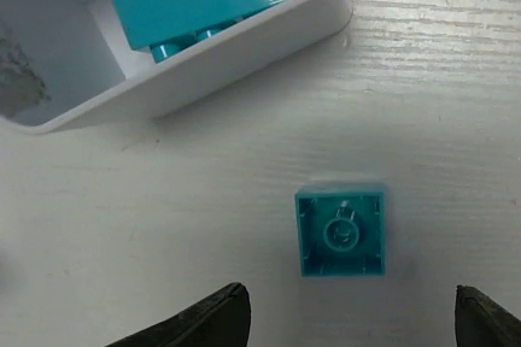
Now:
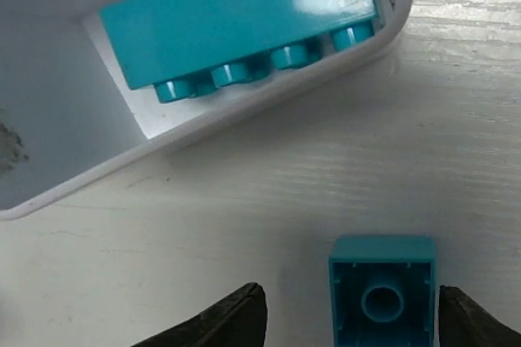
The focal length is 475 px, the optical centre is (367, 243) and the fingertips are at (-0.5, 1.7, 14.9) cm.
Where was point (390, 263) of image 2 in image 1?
[345, 197]
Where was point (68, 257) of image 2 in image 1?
[67, 214]
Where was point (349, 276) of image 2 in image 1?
[312, 211]
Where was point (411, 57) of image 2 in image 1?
[360, 33]
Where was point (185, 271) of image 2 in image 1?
[171, 223]
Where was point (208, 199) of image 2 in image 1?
[192, 158]
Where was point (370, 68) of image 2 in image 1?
[328, 42]
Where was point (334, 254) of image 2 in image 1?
[299, 192]
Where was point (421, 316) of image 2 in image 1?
[373, 243]
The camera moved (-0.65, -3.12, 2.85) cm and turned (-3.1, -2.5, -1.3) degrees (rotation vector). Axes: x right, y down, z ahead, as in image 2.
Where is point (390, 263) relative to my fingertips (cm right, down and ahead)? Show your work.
Match in image 1: (345, 197)
Lens distortion: small
Without the rotation = (345, 197) rotated by (3.1, 2.5, 1.3) degrees = (367, 171)
Shift in y = 171 - 263 = -92 px
Pixels from centre = 171 - 243 = -72 px
Depth = (focal length * move down - pixels from centre * move ahead) / shift = (475 * (-3.12) - (-72) * 2.85) / (-92) = (-1482 - (-205.2)) / (-92) = -1276.8 / (-92) = 13.9 cm
Right of the camera = (x - centre x) * depth / focal length = (390 - 367) * 13.9 / 475 = 0.7 cm
Down from the camera = (y - centre y) * depth / focal length = (263 - 243) * 13.9 / 475 = 0.6 cm
From the fingertips = (right, down, depth) - fingertips = (0.7, 0.6, 13.9) - (-0.5, 1.7, 14.9) = (1.2, -1.1, -1.0) cm
Is that point where the fingertips would close? maybe
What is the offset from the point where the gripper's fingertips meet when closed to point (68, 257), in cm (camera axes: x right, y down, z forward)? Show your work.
Match in image 1: (67, 214)
Lens distortion: small
Without the rotation = (67, 214) rotated by (3.1, 2.5, 1.3) degrees = (95, 183)
Shift in y = 183 - 257 = -74 px
Pixels from centre = 183 - 243 = -60 px
Depth = (focal length * move down - pixels from centre * move ahead) / shift = (475 * (-3.12) - (-60) * 2.85) / (-74) = (-1482 - (-171)) / (-74) = -1311 / (-74) = 17.7 cm
Right of the camera ≈ -11.3 cm
Down from the camera ≈ 0.5 cm
From the fingertips = (right, down, depth) - fingertips = (-11.3, 0.5, 17.7) - (-0.5, 1.7, 14.9) = (-10.8, -1.2, 2.8) cm
Is that point where the fingertips would close? no
